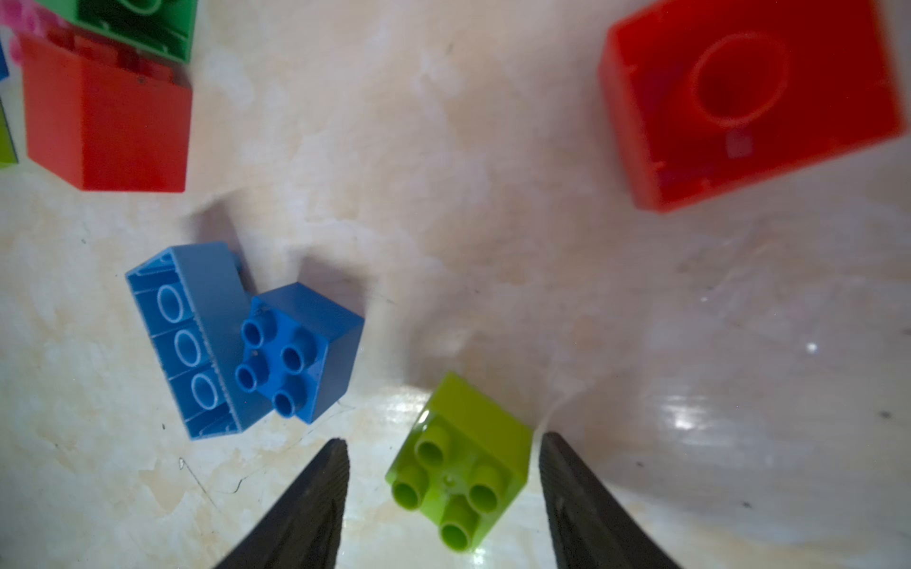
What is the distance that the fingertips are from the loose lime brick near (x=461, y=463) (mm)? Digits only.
7
